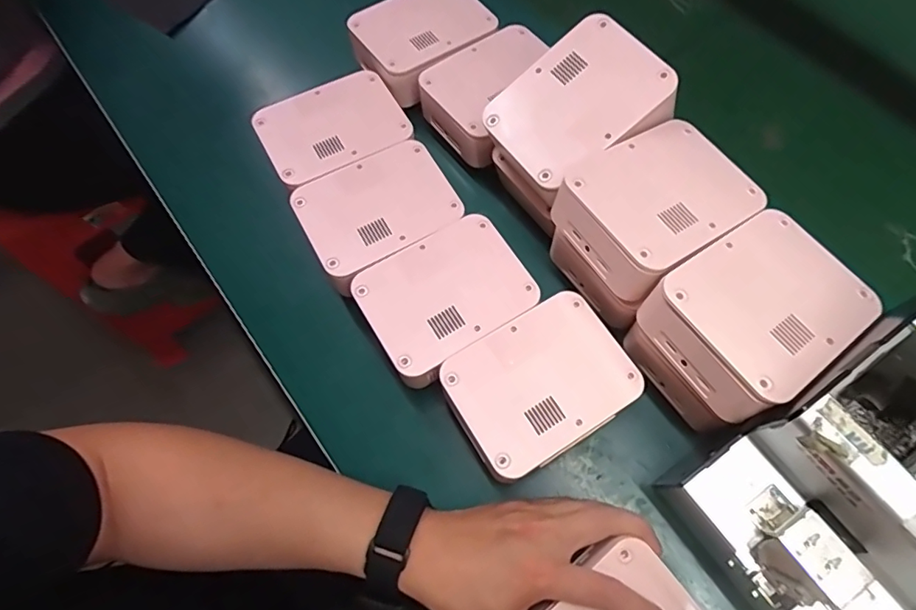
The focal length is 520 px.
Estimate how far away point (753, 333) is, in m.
0.314
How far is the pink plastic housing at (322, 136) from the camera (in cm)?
49.0
